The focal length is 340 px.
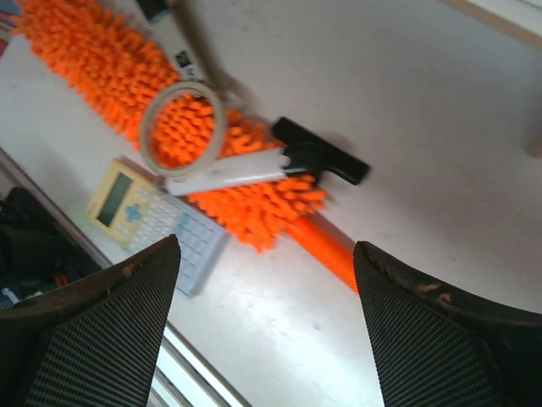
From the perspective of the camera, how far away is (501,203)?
26.9 cm

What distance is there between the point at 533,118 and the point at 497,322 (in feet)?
0.918

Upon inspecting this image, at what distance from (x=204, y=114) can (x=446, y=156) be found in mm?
220

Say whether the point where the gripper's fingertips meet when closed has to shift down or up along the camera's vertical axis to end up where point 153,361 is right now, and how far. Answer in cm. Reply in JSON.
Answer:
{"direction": "down", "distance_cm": 4.1}

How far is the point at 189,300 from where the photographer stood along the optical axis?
343 millimetres

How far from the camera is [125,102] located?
1.130 feet

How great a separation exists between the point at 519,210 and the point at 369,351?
16.8 cm

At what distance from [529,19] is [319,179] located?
17.8 cm

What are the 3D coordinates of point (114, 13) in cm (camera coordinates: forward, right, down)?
(40.4, -18.9, -23.6)

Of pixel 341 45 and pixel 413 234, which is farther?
pixel 341 45

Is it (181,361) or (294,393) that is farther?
(181,361)

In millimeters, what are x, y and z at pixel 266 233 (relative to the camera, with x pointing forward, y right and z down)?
(290, -3, 23)

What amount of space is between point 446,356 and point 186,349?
0.312 meters

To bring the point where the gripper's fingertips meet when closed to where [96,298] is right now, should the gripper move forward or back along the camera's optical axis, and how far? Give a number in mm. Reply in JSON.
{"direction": "back", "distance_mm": 67}

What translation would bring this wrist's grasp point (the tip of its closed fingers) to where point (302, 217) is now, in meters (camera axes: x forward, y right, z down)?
(0.143, 0.030, -0.008)

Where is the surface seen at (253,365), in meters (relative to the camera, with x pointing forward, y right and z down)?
(0.318, -0.016, 0.151)

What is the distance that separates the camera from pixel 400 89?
11.81 inches

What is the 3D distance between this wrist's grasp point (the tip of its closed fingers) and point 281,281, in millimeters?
176

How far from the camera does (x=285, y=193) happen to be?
0.284m

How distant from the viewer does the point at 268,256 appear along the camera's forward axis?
323 millimetres

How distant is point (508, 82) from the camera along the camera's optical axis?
0.902ft

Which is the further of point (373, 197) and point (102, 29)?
point (102, 29)

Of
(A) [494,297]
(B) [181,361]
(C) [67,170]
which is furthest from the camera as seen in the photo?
(C) [67,170]

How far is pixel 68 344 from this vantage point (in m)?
0.071

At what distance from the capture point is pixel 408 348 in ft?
0.312

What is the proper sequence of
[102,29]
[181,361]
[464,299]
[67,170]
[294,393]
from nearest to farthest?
[464,299]
[294,393]
[181,361]
[102,29]
[67,170]

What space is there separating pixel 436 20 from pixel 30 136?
0.484 meters
